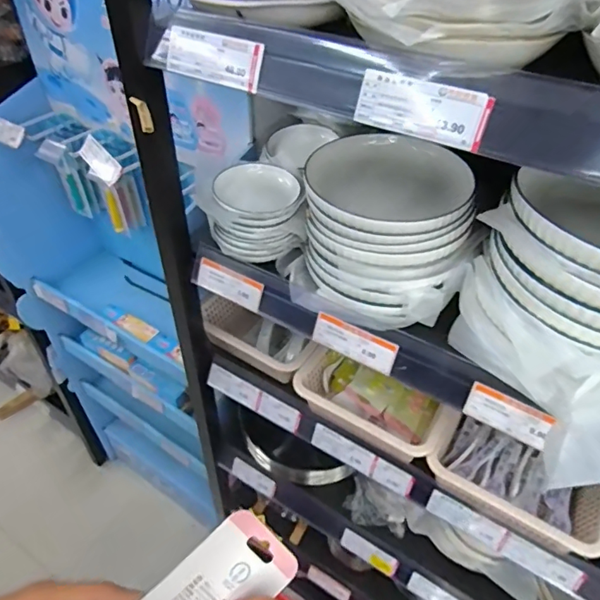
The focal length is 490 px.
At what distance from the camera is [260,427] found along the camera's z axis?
1031 millimetres

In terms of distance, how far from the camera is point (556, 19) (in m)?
0.309

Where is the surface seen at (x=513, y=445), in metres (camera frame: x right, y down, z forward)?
(0.284, 0.191, 0.671)

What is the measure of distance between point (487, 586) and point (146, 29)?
90.3 centimetres

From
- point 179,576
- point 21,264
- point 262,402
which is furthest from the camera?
point 21,264

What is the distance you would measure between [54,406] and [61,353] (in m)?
0.619

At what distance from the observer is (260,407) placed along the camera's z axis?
0.761 meters

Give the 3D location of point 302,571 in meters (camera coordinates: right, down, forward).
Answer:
(0.004, 0.601, 1.139)

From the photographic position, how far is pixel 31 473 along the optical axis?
1.861 m

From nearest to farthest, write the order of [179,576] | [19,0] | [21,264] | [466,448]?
[179,576], [466,448], [19,0], [21,264]

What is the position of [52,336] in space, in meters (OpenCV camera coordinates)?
(-0.630, 0.088, 1.234)

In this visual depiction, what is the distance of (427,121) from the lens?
1.123ft

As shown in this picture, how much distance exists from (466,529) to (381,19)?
607mm

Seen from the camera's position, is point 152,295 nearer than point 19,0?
No

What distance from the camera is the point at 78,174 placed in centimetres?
99.3

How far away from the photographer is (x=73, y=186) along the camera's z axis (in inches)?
39.76

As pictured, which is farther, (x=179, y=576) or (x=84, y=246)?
(x=84, y=246)

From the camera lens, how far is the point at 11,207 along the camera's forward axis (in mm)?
997

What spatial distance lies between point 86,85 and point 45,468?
4.954 ft

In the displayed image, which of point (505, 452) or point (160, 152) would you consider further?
point (505, 452)

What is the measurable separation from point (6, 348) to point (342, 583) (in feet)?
3.426

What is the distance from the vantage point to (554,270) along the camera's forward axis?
0.391 metres

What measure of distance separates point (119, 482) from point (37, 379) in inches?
20.25
